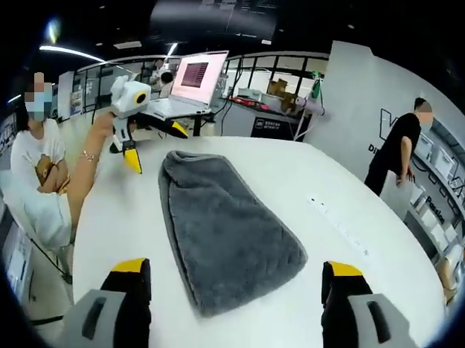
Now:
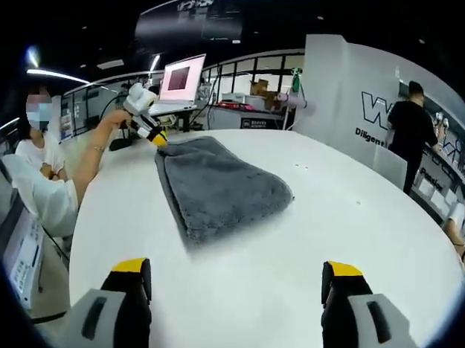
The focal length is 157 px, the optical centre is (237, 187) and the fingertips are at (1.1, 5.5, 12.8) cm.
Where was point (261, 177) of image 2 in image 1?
[278, 235]
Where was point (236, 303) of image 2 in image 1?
out of view
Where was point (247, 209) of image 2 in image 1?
[259, 279]
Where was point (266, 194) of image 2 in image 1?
[282, 262]
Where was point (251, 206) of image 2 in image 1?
[263, 275]
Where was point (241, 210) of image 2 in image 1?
[251, 279]
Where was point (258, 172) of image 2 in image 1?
[275, 226]
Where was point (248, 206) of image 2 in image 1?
[260, 274]
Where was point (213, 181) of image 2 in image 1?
[224, 233]
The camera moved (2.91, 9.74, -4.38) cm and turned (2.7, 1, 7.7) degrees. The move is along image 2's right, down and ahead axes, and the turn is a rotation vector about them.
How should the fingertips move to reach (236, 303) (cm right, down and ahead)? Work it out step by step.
Match in image 1: out of view, so can't triangulate
Estimated depth ≈ 13.4 cm
Right of the camera ≈ 0.0 cm
Down from the camera ≈ 12.5 cm
From the fingertips = (right, down, depth) - fingertips = (0.0, 12.5, 13.4) - (1.1, 5.5, 12.8) = (-1.1, 7.0, 0.6) cm
Between the fingers? no
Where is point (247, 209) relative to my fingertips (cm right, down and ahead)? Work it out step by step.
Match in image 1: (259, 279)
Lens distortion: too large to triangulate
Estimated depth ≈ 21.5 cm
Right of the camera = (x - centre x) · depth / focal length = (247 - 237) · 21.5 / 157 = 1.4 cm
Down from the camera = (y - centre y) · depth / focal length = (209 - 187) · 21.5 / 157 = 3.0 cm
From the fingertips = (right, down, depth) - fingertips = (1.4, 3.0, 21.5) - (1.1, 5.5, 12.8) = (0.3, -2.5, 8.7) cm
Between the fingers? no
